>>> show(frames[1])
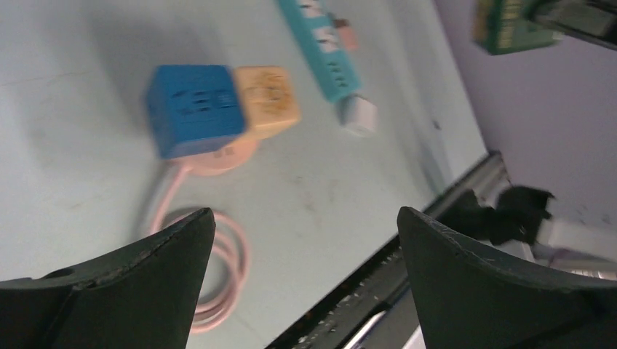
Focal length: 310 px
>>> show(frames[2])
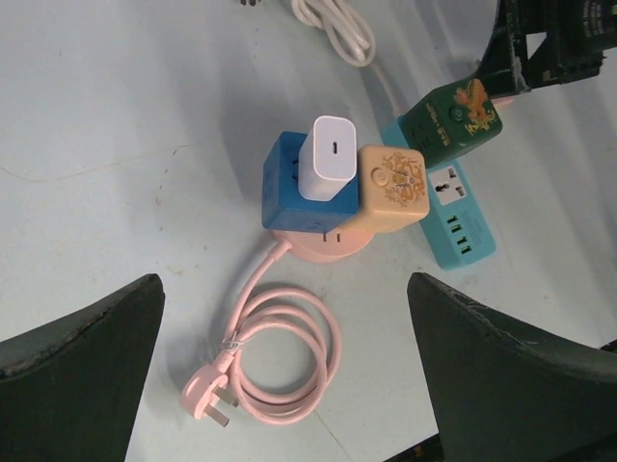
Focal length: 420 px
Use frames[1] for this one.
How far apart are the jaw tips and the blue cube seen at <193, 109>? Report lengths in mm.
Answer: approx 136 millimetres
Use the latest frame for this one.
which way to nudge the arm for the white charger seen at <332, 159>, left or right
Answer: My answer: right.
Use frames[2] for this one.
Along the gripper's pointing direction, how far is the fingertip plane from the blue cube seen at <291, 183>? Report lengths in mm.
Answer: About 126 millimetres, forward only.
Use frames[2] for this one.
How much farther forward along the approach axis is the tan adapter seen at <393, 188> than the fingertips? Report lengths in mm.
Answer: 141 millimetres forward.
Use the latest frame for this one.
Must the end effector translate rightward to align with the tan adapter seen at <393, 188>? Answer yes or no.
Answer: yes
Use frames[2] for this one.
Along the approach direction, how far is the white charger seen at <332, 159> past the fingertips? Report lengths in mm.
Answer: 113 millimetres forward.
